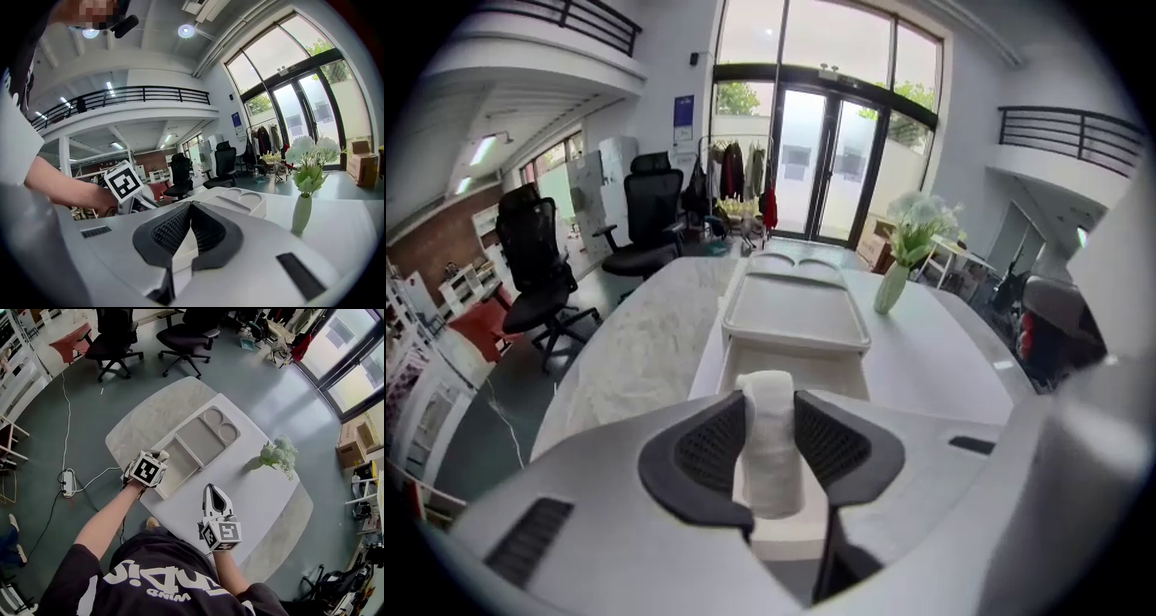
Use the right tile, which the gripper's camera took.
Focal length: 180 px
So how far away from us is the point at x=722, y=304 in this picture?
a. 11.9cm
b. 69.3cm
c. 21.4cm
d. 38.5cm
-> d
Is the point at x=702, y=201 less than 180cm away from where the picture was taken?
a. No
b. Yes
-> a
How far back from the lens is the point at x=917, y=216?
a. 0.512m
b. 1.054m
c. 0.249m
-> c
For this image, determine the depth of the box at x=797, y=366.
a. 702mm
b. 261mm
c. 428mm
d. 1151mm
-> b
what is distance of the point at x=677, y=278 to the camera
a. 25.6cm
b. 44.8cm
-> b
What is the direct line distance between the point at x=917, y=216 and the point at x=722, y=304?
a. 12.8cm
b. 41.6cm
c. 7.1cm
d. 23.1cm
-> b
